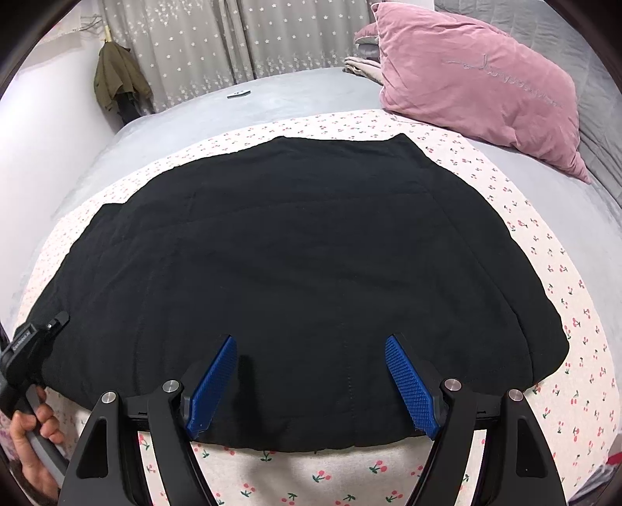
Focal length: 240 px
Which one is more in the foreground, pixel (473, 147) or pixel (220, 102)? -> Pixel (473, 147)
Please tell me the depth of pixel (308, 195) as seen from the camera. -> About 23.6 cm
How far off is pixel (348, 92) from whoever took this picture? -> About 59.2 cm
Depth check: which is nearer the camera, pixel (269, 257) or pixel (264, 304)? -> Pixel (264, 304)
